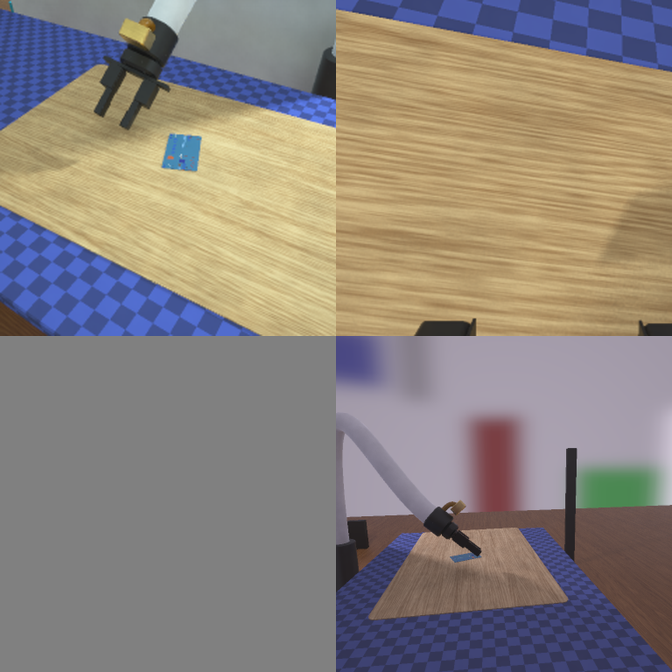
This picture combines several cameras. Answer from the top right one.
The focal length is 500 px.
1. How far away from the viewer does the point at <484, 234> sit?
That's 19 cm.
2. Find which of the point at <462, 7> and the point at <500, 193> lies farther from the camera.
the point at <462, 7>
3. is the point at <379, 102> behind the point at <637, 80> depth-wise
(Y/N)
N.
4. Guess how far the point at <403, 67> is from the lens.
Close to 24 cm.
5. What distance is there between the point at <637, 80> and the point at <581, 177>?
About 8 cm, straight-line.
